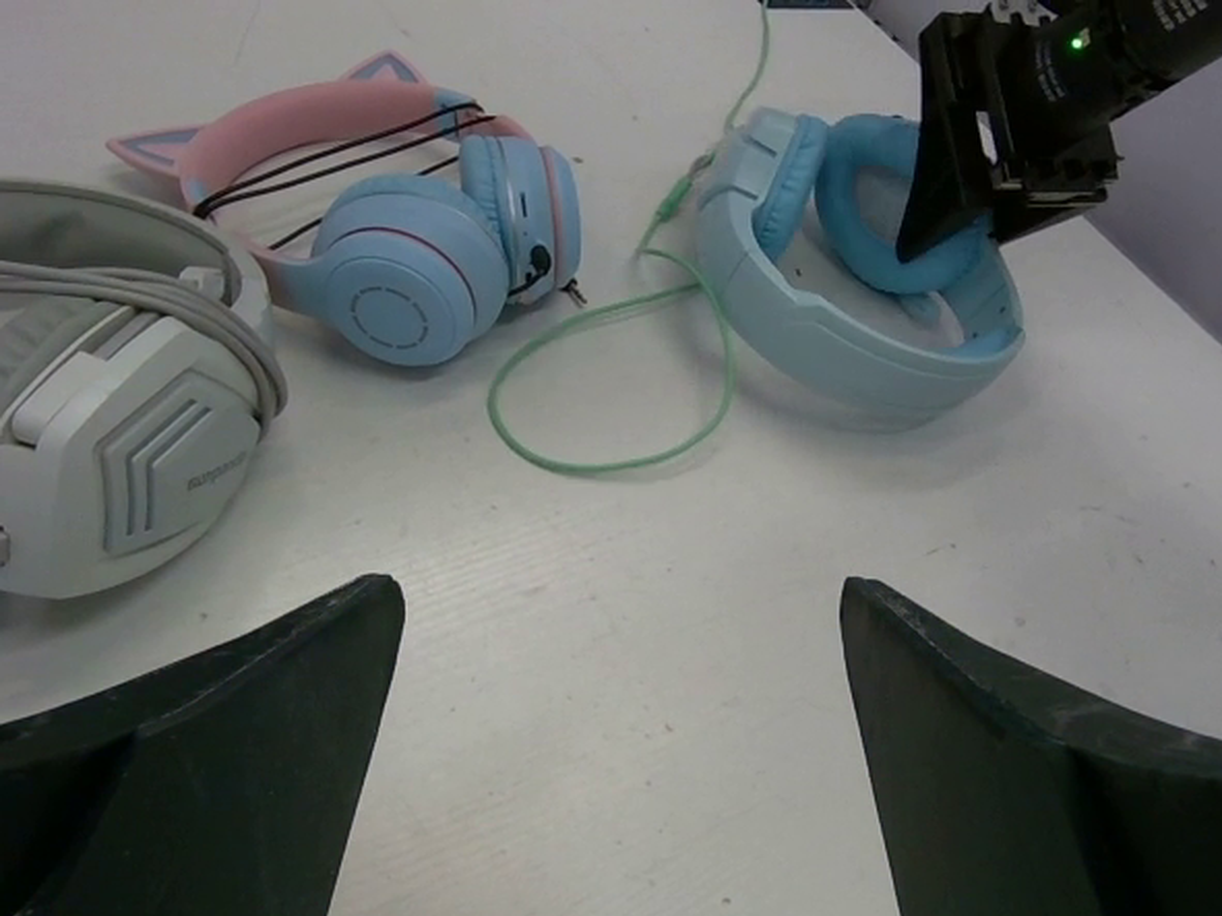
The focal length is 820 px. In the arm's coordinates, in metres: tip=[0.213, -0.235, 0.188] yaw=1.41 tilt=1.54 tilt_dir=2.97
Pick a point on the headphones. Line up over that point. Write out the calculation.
Headphones: at (782, 156)
Spot straight below the gripper: (497, 843)
Gap right in the image ≈ 0.099 m
Gap up in the image ≈ 0.330 m
Image right, in the arm's axes = (cos(yaw), sin(yaw)) = (cos(1.41), sin(1.41)) = (0.160, 0.987)
Image up, in the arm's axes = (-sin(yaw), cos(yaw)) = (-0.987, 0.160)
Move = gap right × image right + gap up × image up = 0.099 × (0.160, 0.987) + 0.330 × (-0.987, 0.160) = (-0.310, 0.151) m
Goal = tip + move = (0.213, -0.235) + (-0.310, 0.151) = (-0.097, -0.084) m
Distance to move = √((-0.310)² + 0.151²) = 0.345 m
Already lined up (within 0.02 m)? 0.345 ≥ 0.02, so no
